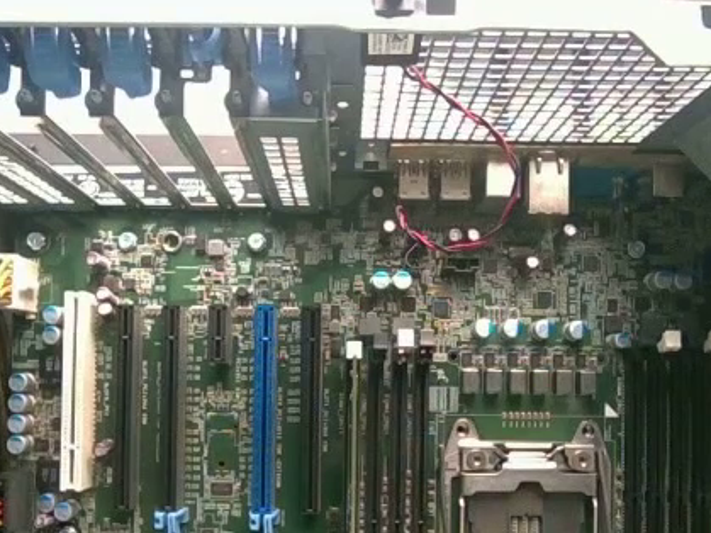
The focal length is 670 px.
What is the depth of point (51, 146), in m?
0.22
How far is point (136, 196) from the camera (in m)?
0.28
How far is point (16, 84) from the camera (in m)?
0.19
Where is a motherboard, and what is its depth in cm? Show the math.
Location: (289, 420)
Edge pixels: (17, 454), (703, 453)
Size in the image = √((703 − 17)² + (454 − 453)²) = 686 px
Actual size ≈ 30.8 cm
Depth = focal length × actual size / size in the image = 670 × 30.8 / 686 = 30.1 cm
